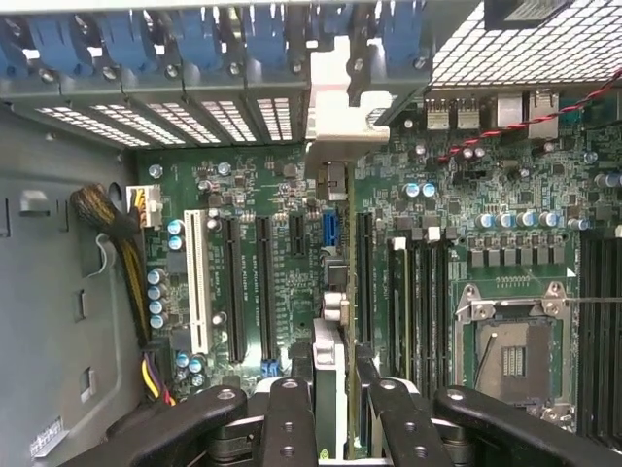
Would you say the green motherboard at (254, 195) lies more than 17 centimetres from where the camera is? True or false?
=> True.
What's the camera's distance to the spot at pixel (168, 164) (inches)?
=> 9.1
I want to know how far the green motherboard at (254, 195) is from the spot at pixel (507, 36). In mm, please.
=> 151
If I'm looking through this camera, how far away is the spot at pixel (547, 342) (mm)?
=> 244
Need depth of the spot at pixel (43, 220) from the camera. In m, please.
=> 0.156
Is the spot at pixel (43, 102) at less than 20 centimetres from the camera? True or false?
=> True.
